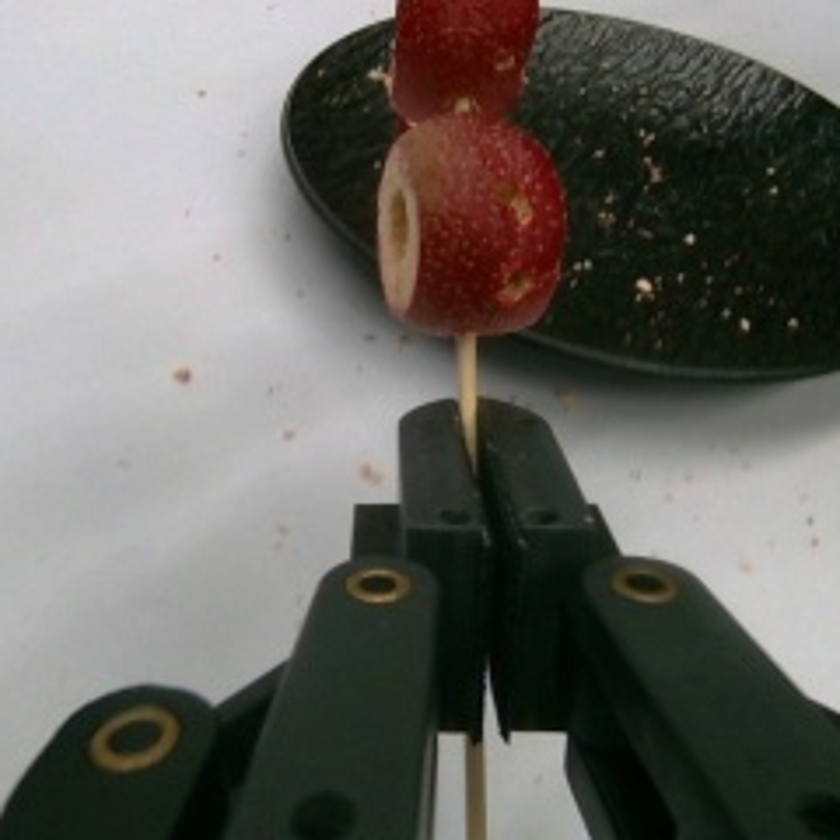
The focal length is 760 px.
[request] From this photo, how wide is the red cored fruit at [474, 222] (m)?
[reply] approx. 0.023 m
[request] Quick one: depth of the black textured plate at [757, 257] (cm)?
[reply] approx. 23.3 cm
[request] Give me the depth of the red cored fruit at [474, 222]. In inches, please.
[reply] approx. 3.2 in
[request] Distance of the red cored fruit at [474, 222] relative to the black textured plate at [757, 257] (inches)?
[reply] approx. 7.4 in
